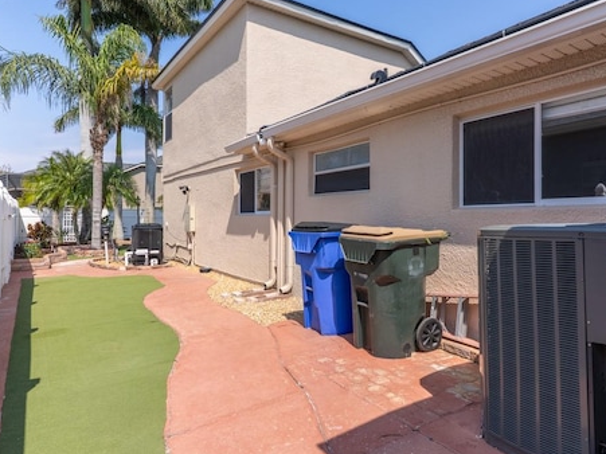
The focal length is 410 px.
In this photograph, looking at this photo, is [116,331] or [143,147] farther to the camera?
[143,147]

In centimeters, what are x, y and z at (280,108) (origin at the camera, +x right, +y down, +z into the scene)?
(-52, -282, 976)

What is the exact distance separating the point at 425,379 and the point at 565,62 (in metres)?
3.18

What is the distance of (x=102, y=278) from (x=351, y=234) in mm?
8675

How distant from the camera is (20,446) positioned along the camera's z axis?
306 cm

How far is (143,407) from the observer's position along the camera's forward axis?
3646 mm

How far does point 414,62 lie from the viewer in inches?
492

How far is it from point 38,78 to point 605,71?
1725 centimetres

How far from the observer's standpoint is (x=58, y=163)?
1796 cm

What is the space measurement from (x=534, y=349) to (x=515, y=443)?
25.2 inches

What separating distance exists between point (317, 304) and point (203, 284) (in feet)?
16.9

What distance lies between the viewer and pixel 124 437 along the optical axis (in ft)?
10.3

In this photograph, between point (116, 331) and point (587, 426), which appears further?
point (116, 331)

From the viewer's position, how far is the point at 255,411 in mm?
3433

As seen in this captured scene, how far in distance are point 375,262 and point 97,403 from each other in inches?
114

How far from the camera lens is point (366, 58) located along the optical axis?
36.3 ft

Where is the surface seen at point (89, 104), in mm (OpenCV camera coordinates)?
(-7591, -4403, 15100)

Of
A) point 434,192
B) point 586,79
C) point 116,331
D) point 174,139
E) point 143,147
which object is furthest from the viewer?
point 143,147

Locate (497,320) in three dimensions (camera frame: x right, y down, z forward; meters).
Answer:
(1.24, 0.59, 2.58)

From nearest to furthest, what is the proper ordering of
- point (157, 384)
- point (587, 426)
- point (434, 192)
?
point (587, 426)
point (157, 384)
point (434, 192)

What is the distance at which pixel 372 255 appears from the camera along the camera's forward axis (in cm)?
432

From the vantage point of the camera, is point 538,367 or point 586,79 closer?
point 538,367

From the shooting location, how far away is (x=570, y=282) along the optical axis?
2178mm
